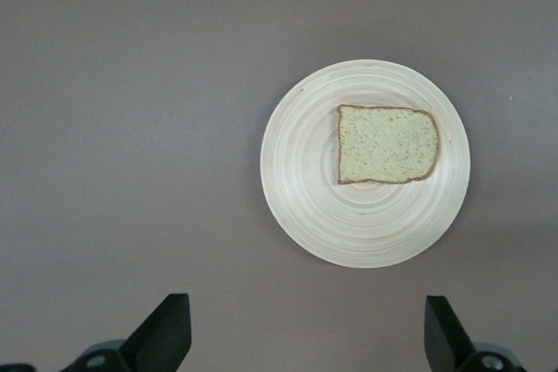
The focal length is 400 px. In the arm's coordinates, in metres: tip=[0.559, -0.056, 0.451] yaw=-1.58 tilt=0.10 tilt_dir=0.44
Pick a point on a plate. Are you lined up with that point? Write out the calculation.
Plate: at (364, 225)
Where the gripper would land: (339, 209)
Offset right in the image ≈ 0.038 m
Offset up in the image ≈ -0.025 m
Image right, in the arm's axes = (cos(yaw), sin(yaw)) = (cos(-1.58), sin(-1.58)) = (-0.009, -1.000)
Image up, in the arm's axes = (-sin(yaw), cos(yaw)) = (1.000, -0.009)
Move = offset right × image right + offset up × image up = 0.038 × (-0.009, -1.000) + (-0.025) × (1.000, -0.009) = (-0.025, -0.038) m
New position = tip + move = (0.559, -0.056) + (-0.025, -0.038) = (0.534, -0.094) m
Length of the move = √((-0.025)² + (-0.038)²) = 0.045 m
Lined up (within 0.02 m)? 0.045 ≥ 0.02, so no
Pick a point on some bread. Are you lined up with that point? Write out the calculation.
Bread: at (387, 143)
Where the gripper would land: (339, 209)
Offset right in the image ≈ 0.072 m
Offset up in the image ≈ 0.097 m
Image right, in the arm's axes = (cos(yaw), sin(yaw)) = (cos(-1.58), sin(-1.58)) = (-0.009, -1.000)
Image up, in the arm's axes = (-sin(yaw), cos(yaw)) = (1.000, -0.009)
Move = offset right × image right + offset up × image up = 0.072 × (-0.009, -1.000) + 0.097 × (1.000, -0.009) = (0.096, -0.073) m
New position = tip + move = (0.559, -0.056) + (0.096, -0.073) = (0.655, -0.129) m
Length of the move = √(0.096² + (-0.073)²) = 0.121 m
Lined up (within 0.02 m)? 0.121 ≥ 0.02, so no
